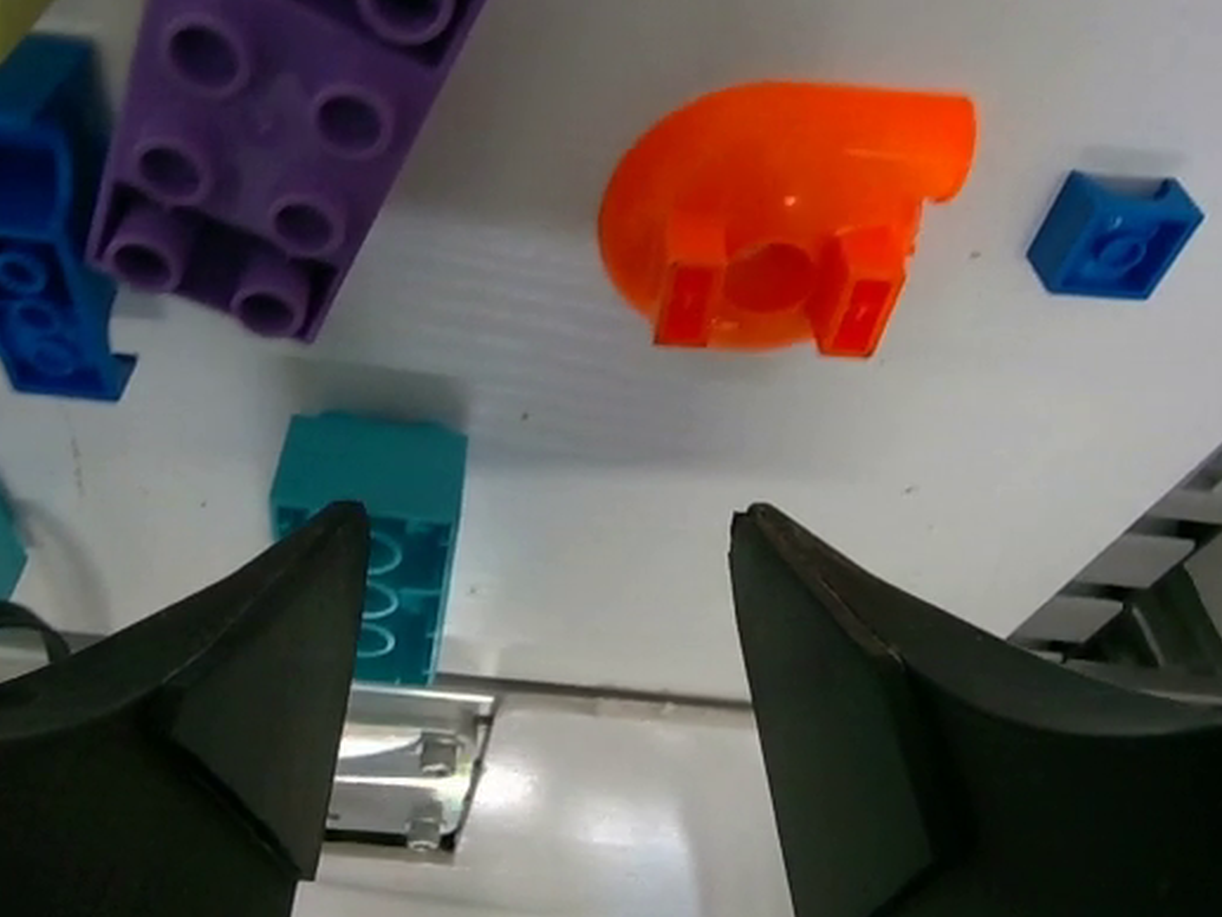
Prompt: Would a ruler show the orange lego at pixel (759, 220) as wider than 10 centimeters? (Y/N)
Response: N.

